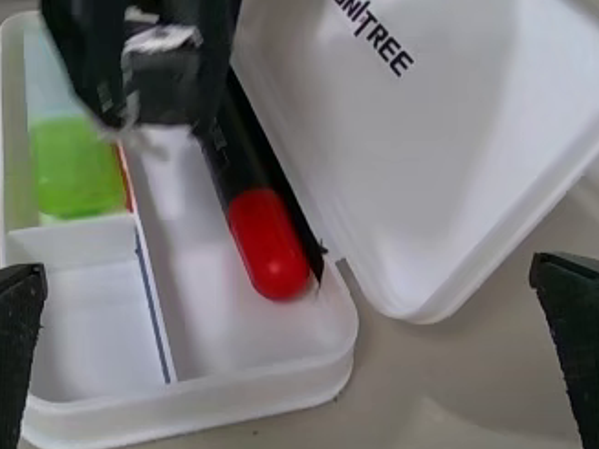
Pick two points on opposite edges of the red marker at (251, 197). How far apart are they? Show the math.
True size ≈ 1.6 cm
Opposite edges: (225, 208), (273, 189)
Apparent size = sqrt((273 - 225)^2 + (208 - 189)^2) = 52 px
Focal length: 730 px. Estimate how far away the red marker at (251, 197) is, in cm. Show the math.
Distance from the camera = focal length * true size / apparent size = 730 * 1.6 / 52 = 22.5 cm
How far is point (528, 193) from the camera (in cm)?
15.8
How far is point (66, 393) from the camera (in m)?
0.19
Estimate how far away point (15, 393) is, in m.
0.09
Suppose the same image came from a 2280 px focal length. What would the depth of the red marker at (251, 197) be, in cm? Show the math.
Distance from the camera = focal length * true size / apparent size = 2280 * 1.6 / 52 = 70.2 cm
